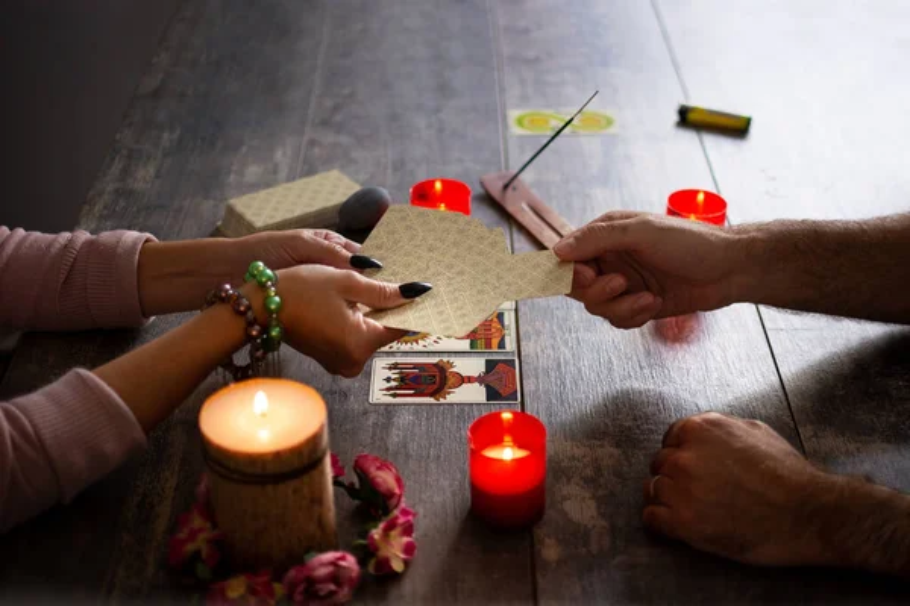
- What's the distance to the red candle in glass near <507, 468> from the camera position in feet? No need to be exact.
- Depth: 4 ft.
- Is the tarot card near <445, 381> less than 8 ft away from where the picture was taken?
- yes
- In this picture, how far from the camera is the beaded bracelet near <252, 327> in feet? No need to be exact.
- That's 4 ft.
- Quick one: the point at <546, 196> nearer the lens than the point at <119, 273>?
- no
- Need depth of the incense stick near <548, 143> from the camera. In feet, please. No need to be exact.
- Maybe 5 ft.
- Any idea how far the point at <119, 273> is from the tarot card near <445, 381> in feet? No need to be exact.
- Just about 1 ft.
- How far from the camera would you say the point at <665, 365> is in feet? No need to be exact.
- Somewhere near 4 ft.
